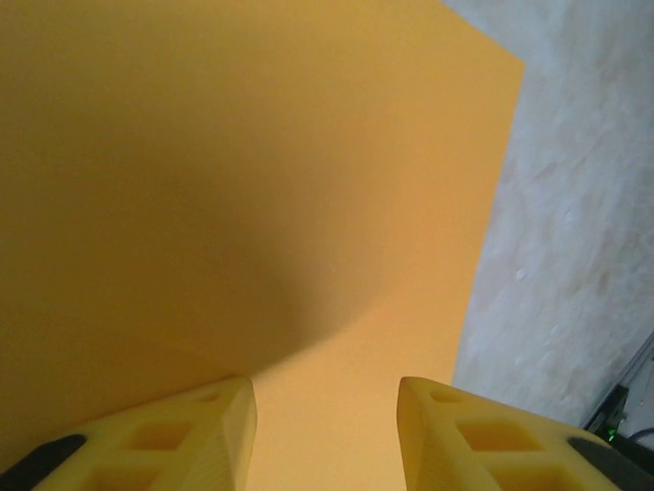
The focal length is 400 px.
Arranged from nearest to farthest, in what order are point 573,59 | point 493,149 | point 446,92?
point 446,92, point 493,149, point 573,59

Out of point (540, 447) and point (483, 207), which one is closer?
point (540, 447)

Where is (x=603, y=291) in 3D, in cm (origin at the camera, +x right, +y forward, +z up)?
(20.9, 29.3, -3.1)

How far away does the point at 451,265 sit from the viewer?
140 millimetres

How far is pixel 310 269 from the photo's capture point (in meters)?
0.097

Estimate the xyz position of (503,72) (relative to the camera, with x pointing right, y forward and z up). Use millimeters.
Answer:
(60, 131, 58)

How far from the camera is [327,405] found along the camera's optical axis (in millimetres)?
115

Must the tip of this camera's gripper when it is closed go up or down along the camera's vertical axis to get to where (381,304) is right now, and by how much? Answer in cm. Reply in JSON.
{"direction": "up", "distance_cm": 1.8}

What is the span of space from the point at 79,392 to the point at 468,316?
13.5 cm

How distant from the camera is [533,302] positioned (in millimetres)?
203

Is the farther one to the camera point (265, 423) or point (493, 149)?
point (493, 149)

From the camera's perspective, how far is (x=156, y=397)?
79 millimetres

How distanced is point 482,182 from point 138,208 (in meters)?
0.114

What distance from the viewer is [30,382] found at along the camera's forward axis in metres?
0.063

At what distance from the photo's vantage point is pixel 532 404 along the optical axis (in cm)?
25.0

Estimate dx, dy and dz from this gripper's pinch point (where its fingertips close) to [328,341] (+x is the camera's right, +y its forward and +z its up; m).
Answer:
(0.001, 0.014, 0.010)

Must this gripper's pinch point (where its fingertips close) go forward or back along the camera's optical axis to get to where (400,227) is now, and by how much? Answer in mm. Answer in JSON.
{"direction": "forward", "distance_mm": 22}

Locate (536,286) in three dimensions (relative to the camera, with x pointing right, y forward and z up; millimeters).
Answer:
(109, 201, -19)

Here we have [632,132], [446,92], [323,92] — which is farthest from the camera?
[632,132]

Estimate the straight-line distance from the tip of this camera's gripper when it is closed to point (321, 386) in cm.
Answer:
1.7

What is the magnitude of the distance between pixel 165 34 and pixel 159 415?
6.5cm

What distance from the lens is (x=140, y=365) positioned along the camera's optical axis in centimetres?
7.5

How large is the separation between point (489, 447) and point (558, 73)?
150mm

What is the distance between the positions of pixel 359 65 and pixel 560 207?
0.499ft

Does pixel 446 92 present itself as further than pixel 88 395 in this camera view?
Yes

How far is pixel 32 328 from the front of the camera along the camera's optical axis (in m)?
0.062
